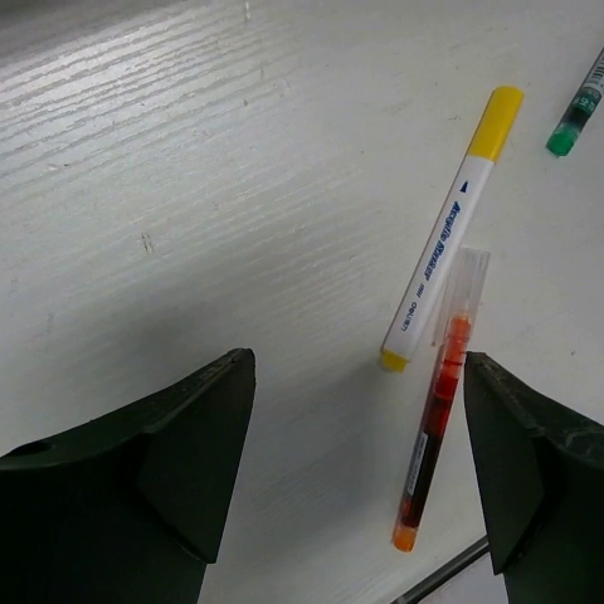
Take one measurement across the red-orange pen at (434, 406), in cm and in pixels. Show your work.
Actual size: about 14.1 cm
Endpoints: (399, 549), (473, 251)
Size in the image = sqrt((473 - 399)^2 + (549 - 251)^2) = 307 px
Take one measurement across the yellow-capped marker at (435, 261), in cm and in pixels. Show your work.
Actual size: about 12.4 cm
Endpoints: (389, 369), (512, 87)
Size in the image = sqrt((512 - 389)^2 + (369 - 87)^2) = 308 px
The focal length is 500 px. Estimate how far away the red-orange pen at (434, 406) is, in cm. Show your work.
Distance from the camera = focal length * actual size / size in the image = 500 * 14.1 / 307 = 23.0 cm
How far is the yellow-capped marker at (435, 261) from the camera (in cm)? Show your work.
Distance from the camera = focal length * actual size / size in the image = 500 * 12.4 / 308 = 20.1 cm
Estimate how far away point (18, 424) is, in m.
0.161
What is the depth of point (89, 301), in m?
0.161
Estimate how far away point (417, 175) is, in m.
0.194
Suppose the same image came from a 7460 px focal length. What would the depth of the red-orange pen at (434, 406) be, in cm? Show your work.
Distance from the camera = focal length * actual size / size in the image = 7460 * 14.1 / 307 = 342.6 cm
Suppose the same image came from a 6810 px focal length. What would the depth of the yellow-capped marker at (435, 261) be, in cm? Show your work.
Distance from the camera = focal length * actual size / size in the image = 6810 * 12.4 / 308 = 274.2 cm
